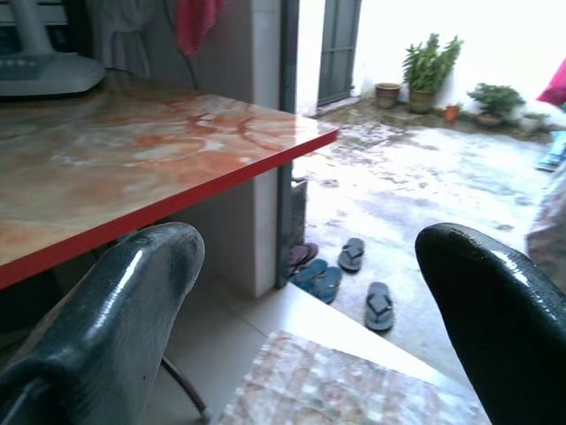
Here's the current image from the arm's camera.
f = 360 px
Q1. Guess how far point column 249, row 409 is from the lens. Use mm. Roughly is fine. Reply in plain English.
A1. That's 902mm.

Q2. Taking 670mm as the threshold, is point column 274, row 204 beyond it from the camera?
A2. Yep.

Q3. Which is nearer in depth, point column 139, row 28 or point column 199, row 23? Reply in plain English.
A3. The closer one is point column 199, row 23.

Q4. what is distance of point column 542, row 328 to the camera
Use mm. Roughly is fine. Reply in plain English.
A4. Maybe 60mm.

